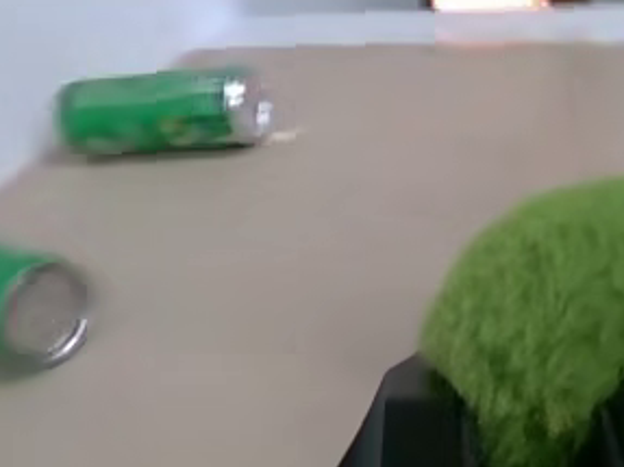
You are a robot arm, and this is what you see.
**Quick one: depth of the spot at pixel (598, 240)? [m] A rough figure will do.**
It's roughly 0.08m from the lens.

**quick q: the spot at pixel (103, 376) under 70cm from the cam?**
Yes.

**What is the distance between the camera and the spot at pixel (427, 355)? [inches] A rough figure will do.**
3in, roughly.

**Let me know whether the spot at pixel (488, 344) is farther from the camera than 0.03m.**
Yes.

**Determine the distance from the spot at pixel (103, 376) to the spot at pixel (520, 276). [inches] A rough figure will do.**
Roughly 15in in a straight line.

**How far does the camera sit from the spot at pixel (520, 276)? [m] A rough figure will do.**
That's 0.08m.

